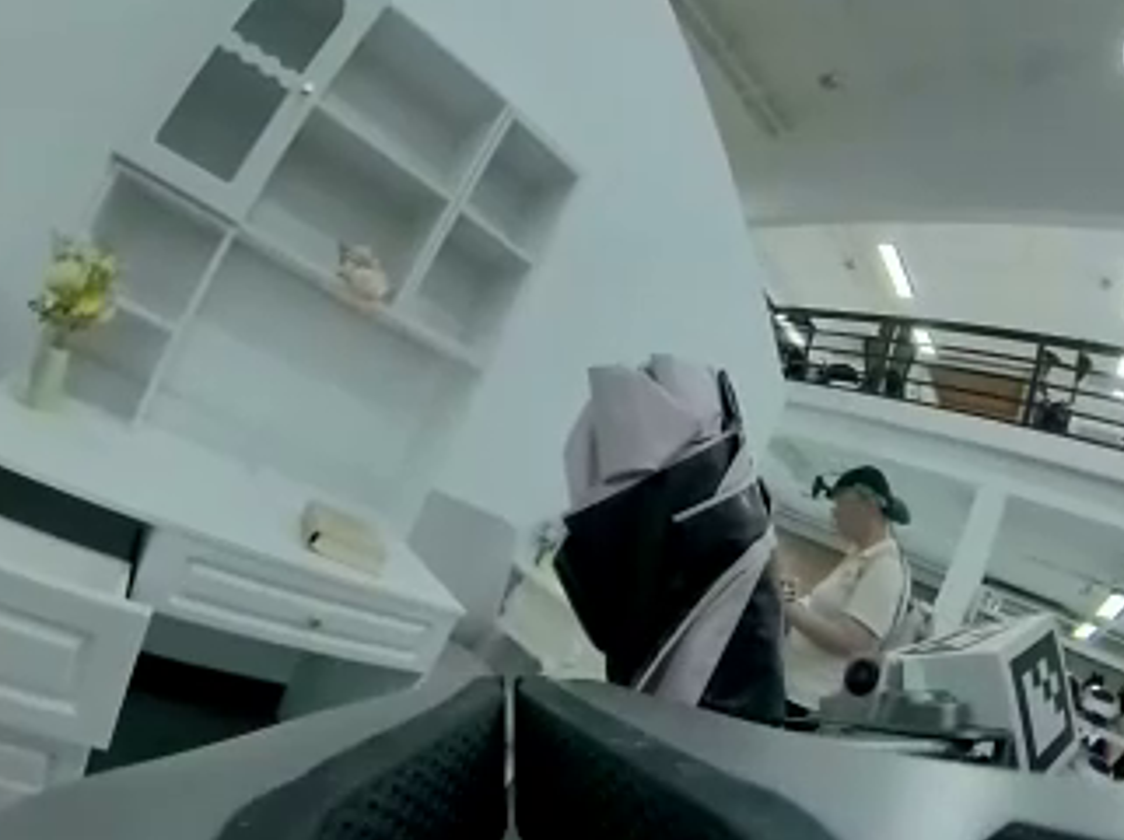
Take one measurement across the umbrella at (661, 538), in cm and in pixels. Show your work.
Real span ≈ 7.7 cm
Endpoints: (557, 543), (774, 534)
Apparent span = √((774 − 557)² + (543 − 534)²) = 217 px
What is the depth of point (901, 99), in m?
3.835
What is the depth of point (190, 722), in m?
1.352
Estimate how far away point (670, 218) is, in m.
2.053
